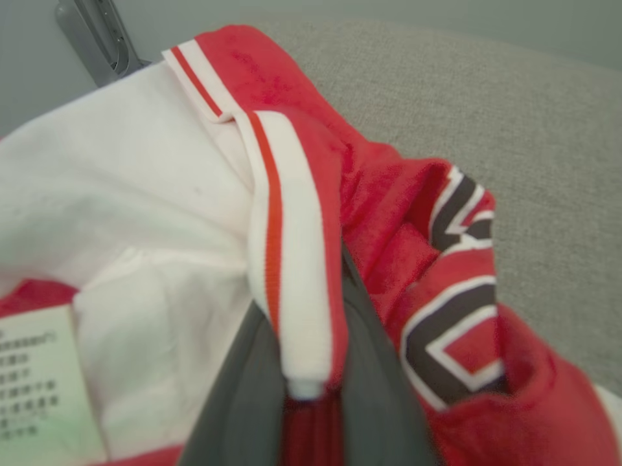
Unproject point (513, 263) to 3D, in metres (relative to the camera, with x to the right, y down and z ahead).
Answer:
(0.070, 0.011, 0.110)

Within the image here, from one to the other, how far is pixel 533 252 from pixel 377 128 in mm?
82

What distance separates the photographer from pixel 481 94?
161 millimetres

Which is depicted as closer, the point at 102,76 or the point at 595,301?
the point at 595,301

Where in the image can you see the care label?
(21,388)

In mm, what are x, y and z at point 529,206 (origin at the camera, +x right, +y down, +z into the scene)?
(84, -10, 123)

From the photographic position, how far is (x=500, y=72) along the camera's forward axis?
0.174 metres

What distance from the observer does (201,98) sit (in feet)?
0.420

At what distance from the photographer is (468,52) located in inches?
7.37

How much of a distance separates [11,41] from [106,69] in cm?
17.3

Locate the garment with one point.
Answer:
[146, 194]

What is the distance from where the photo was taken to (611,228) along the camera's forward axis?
0.117 meters

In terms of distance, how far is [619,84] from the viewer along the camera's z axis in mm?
171

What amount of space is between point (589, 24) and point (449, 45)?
1.160ft

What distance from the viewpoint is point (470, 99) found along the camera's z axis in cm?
15.9

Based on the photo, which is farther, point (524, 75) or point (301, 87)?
point (524, 75)

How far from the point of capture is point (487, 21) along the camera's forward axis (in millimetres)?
413

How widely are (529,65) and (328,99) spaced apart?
0.400 ft

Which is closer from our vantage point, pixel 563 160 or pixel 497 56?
pixel 563 160
